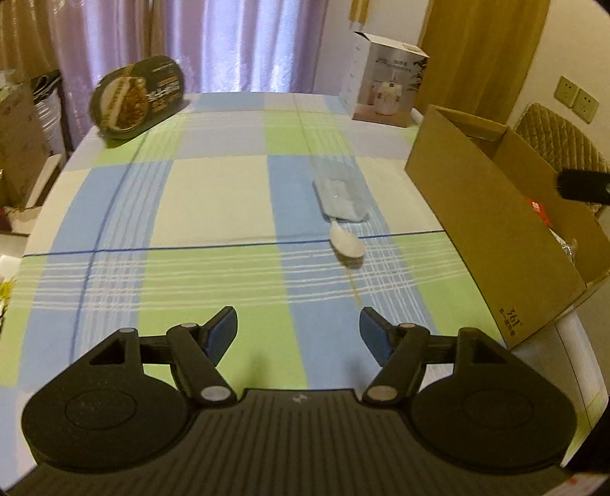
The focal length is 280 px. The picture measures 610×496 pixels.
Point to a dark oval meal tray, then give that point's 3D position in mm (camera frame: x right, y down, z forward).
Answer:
(139, 99), at (-281, -252, 396)

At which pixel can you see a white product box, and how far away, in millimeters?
(385, 90), 502 millimeters

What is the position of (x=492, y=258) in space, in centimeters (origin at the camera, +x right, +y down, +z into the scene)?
(22.6, 1.7, 28.1)

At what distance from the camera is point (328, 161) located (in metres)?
0.436

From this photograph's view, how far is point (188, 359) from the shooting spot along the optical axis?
74 mm

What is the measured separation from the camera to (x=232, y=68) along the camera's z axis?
121.6 centimetres

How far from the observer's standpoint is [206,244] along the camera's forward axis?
29.9 cm

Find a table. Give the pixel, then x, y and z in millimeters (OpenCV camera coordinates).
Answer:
(214, 202), at (-107, -51, 342)

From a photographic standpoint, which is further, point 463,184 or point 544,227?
point 463,184

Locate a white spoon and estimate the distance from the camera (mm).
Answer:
(347, 242), 324 mm

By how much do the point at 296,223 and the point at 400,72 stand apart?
0.402m

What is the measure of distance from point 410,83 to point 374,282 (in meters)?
0.445

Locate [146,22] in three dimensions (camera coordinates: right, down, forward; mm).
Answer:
(-695, -1000, 848)

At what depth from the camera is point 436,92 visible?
0.664 metres

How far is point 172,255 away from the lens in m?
0.283

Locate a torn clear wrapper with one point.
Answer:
(341, 191)

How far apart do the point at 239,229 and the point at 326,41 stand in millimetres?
1208

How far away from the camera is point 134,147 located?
1.317 feet

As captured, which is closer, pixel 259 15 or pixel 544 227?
pixel 544 227

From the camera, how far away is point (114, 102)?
352mm

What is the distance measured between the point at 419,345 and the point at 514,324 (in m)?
0.263

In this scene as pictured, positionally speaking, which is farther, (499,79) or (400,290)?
(499,79)

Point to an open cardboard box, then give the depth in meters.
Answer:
(492,237), 0.278 meters
